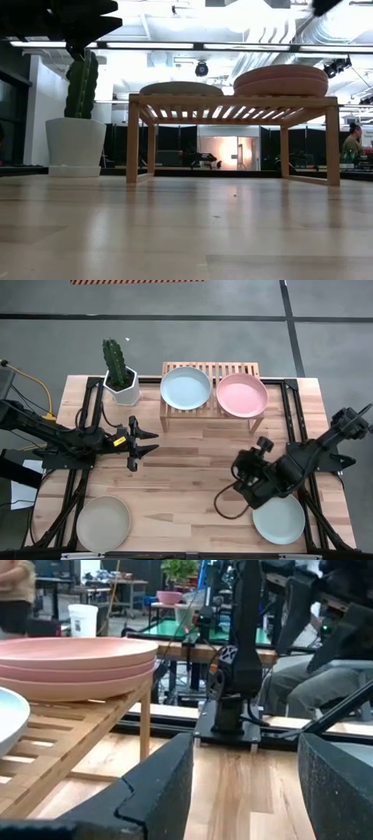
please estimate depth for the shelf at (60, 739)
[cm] Roughly 29.6 centimeters
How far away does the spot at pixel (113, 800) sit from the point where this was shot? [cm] Roughly 6.6 centimeters
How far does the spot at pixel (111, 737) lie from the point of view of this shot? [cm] Roughly 70.7 centimeters
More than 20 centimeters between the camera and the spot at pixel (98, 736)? Yep
